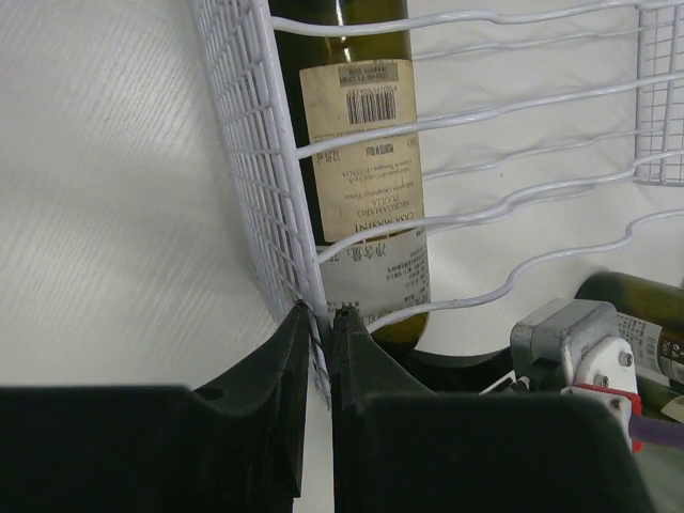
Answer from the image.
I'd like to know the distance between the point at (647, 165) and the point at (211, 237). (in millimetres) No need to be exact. 401 millimeters
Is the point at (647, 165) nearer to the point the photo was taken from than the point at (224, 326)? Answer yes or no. no
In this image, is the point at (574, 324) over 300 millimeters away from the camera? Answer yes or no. no
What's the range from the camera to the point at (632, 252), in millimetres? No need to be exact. 416 millimeters
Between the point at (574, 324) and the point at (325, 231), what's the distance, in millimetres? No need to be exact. 109 millimeters
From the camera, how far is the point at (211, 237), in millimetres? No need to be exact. 261 millimeters
